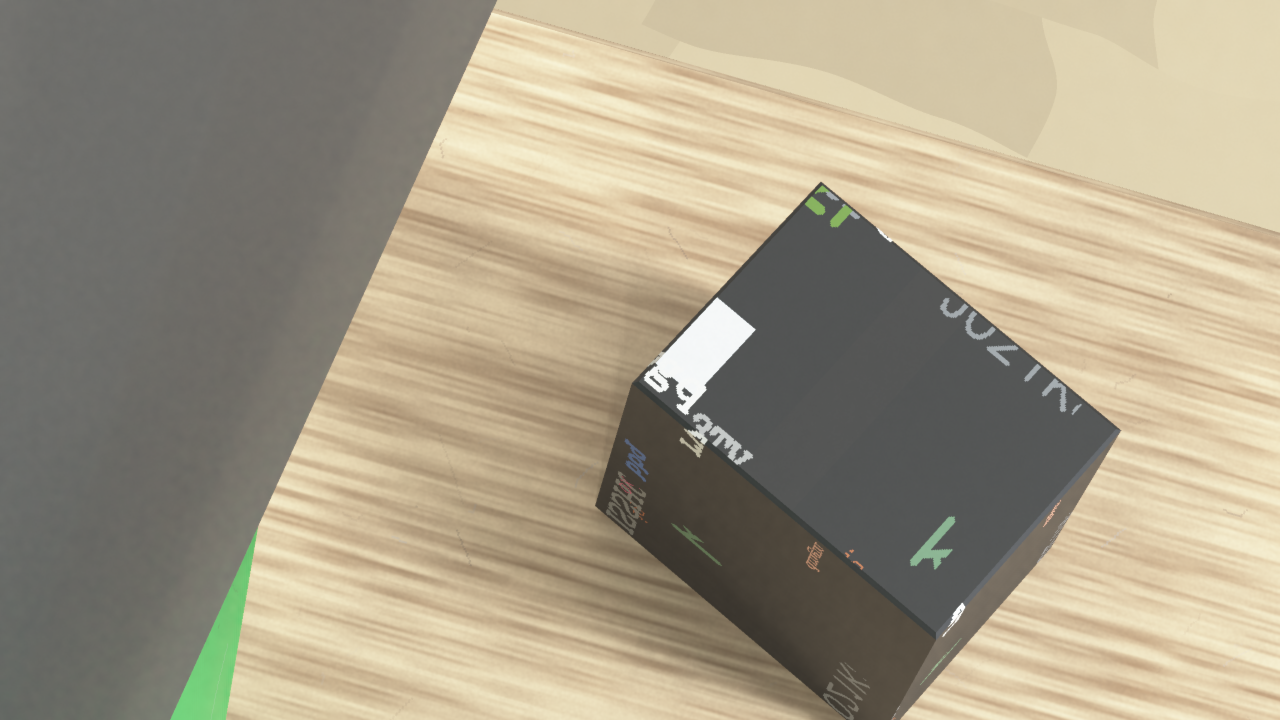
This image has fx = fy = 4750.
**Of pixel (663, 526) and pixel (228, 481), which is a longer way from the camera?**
Pixel (663, 526)

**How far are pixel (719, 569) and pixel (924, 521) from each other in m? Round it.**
About 0.06 m

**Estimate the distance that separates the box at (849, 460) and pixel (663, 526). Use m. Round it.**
About 0.06 m

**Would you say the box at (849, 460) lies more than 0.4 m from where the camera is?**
Yes

